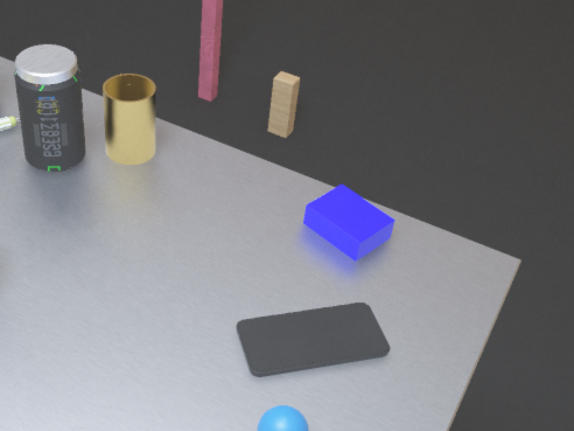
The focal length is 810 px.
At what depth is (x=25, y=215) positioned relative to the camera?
37.12 inches

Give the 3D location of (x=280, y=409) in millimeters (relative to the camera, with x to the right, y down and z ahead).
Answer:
(-6, 174, 725)

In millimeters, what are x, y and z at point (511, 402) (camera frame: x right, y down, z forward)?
(534, 446, 1968)

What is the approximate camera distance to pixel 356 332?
2.800 feet

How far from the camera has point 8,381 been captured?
765 mm

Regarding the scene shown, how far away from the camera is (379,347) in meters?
0.841

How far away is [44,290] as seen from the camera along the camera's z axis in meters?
0.858

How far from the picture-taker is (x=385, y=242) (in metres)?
0.978

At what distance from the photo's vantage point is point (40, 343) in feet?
2.635

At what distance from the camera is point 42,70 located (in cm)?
92.0

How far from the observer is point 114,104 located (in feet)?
3.212

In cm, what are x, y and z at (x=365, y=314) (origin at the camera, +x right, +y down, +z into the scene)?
(8.4, 10.6, 87.4)
